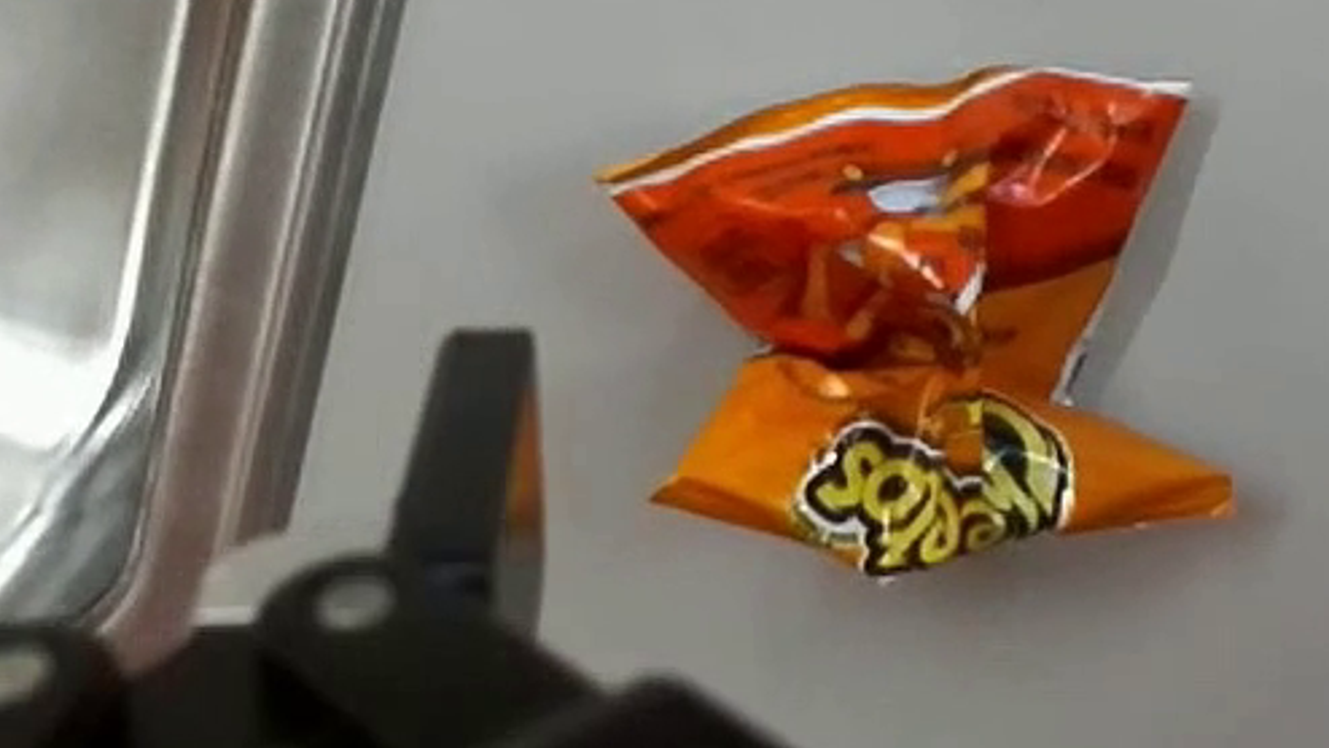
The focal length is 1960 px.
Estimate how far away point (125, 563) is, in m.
0.474
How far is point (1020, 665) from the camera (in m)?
0.455
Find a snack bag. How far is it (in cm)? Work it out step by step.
Position in the image: (899, 219)
Edge pixels: (884, 85), (966, 552)
Apparent size = sqrt((966 - 884)**2 + (552 - 85)**2) = 474 px
Physical size ~ 9.2 cm
Depth = focal length * physical size / apparent size = 1960 * 9.2 / 474 = 38.0 cm
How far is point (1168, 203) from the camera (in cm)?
41.6
